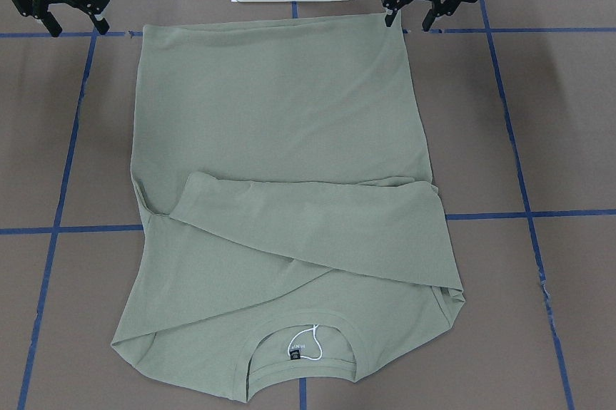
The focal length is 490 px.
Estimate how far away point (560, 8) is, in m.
1.06
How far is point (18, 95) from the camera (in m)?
0.92
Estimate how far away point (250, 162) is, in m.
0.87
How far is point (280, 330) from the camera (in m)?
0.76
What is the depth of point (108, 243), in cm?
80.7
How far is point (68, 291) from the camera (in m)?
0.77
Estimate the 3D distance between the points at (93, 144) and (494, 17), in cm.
83.1
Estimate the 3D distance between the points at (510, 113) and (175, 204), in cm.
63.6
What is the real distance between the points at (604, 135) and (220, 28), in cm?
77.3
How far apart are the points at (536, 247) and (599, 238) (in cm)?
11.4
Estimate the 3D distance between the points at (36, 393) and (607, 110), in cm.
108.3
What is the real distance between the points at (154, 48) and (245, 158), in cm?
30.1
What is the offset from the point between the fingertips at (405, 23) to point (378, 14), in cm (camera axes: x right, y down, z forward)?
-4.2, -4.6, 9.9
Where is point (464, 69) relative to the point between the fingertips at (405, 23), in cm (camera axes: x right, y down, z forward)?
12.4, 7.6, 5.3
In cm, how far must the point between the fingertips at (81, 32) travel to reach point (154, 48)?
15.9
